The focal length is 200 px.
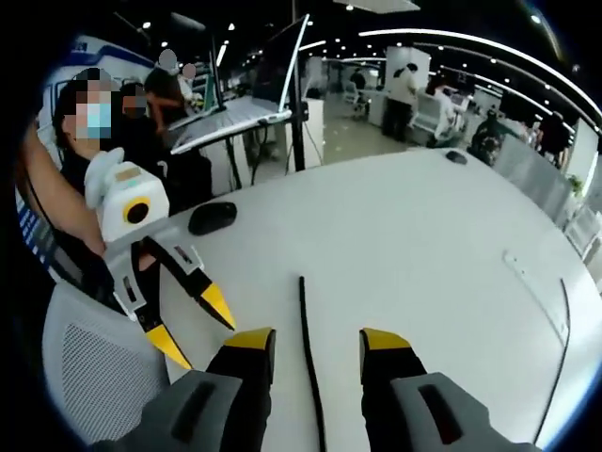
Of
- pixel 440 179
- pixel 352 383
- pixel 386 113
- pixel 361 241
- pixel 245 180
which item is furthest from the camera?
pixel 386 113

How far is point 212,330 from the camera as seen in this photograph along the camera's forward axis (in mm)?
205

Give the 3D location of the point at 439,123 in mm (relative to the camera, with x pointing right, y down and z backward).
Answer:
(1647, -1407, -1840)

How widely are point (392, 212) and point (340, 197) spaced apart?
0.357 ft

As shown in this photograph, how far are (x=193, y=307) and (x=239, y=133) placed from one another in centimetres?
33.2

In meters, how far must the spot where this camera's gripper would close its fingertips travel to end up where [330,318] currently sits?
0.103

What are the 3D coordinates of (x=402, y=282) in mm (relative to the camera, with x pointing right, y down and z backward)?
(127, 65, -249)

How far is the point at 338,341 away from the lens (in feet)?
0.653

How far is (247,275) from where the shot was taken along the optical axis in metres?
0.265

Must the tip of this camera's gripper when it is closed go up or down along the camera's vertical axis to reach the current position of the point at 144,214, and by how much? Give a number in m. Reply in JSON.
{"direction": "up", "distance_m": 0.079}

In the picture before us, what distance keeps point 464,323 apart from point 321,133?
75.19 inches

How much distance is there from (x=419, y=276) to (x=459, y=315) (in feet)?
0.289

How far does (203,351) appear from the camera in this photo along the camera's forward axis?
0.184 m

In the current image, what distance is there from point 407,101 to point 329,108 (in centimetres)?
214.4

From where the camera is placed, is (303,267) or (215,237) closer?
(303,267)

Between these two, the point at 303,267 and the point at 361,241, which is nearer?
the point at 303,267

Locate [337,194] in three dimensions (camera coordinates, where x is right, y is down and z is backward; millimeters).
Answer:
(56, -82, -399)

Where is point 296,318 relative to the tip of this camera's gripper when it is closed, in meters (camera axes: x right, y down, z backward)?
(-0.019, 0.037, -0.095)

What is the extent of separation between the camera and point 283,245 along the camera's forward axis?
304 mm

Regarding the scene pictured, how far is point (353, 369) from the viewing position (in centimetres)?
17.4

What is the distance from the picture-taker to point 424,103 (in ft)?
6.124

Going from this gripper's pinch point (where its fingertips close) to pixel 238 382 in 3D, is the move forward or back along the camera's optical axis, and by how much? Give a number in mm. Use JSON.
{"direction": "back", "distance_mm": 73}

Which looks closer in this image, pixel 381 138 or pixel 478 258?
pixel 478 258

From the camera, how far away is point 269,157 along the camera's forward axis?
2.217m

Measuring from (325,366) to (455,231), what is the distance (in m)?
0.337

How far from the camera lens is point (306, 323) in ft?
0.705

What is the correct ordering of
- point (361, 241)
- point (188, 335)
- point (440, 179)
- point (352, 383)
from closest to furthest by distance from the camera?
point (352, 383) < point (188, 335) < point (361, 241) < point (440, 179)
